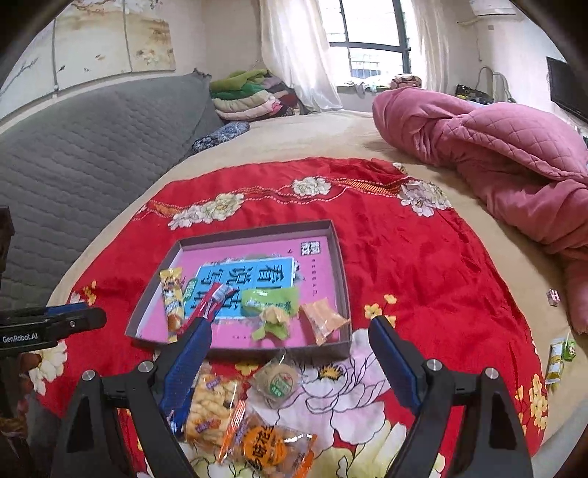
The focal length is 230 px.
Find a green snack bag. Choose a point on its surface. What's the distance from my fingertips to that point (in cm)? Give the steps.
Where the fingertips would meet: at (293, 319), depth ≈ 12.9 cm
Green snack bag: at (254, 299), depth ≈ 27.9 cm
Forward = object depth - fingertip depth = 27.9 - 12.9 = 15.0 cm
Right of the fingertips ≈ -4.8 cm
Down from the fingertips ≈ 1.7 cm
Distance = √(forward² + right² + down²) = √(15.0² + (-4.8)² + 1.7²) = 15.8 cm
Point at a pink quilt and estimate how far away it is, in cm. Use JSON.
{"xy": [436, 130], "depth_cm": 50.2}
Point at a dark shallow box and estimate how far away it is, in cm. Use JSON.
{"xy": [321, 267], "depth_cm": 32.8}
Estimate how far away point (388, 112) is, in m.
0.593
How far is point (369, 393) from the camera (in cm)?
18.3
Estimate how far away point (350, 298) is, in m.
0.276
